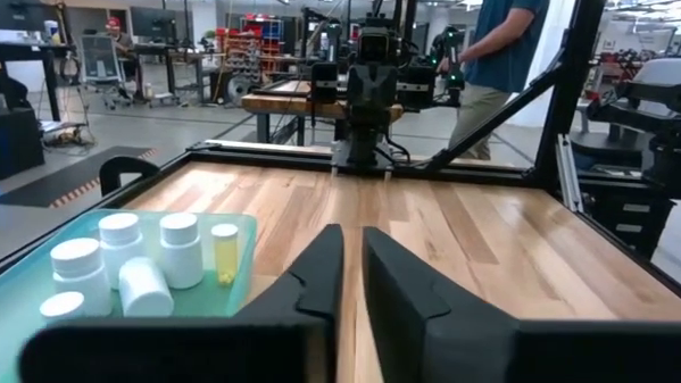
In image terms, is the pill bottle at (81,274) left of the end effector? (yes/no)
Yes.
How far past the fingertips, in the pointing direction, is the pill bottle at (81,274)?
Still 6.6 inches.
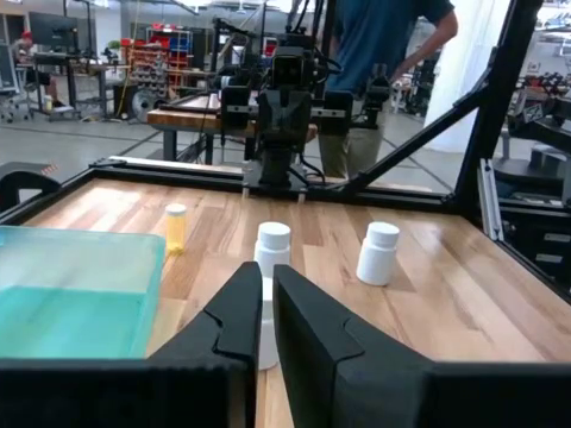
In image terms, is the small yellowish bottle at (175,209) left of the end effector? (yes/no)
Yes.
How far past the fingertips, in the pointing direction, is the small yellowish bottle at (175,209)?
Still 15.9 inches.
